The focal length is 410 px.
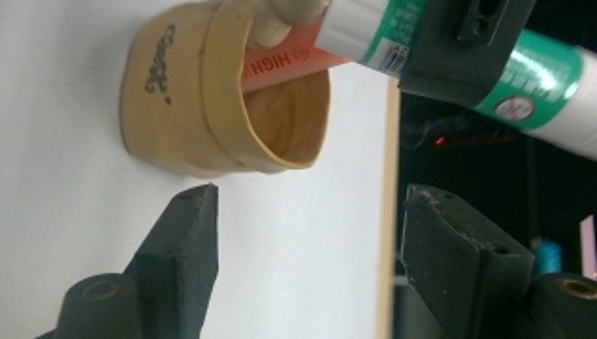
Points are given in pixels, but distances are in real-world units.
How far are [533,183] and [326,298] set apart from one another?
1.364 meters

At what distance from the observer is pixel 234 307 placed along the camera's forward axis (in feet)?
0.803

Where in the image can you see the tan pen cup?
(206,98)

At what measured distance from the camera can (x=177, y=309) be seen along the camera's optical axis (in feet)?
0.227

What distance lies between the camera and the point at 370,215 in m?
0.433

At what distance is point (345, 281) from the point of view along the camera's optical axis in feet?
1.224

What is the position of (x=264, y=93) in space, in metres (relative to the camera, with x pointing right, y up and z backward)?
(-0.018, 0.040, -0.219)

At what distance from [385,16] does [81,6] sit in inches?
5.49

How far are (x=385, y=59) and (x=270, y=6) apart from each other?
58 mm

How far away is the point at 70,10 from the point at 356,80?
0.303 metres

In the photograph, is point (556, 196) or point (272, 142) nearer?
point (272, 142)

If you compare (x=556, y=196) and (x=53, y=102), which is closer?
(x=53, y=102)

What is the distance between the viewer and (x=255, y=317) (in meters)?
0.260

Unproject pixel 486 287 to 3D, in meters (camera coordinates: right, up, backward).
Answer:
(0.030, -0.019, -0.067)

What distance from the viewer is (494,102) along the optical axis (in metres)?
0.123

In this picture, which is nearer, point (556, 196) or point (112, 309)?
point (112, 309)

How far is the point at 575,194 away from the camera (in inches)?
54.18

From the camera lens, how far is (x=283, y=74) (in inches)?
7.68
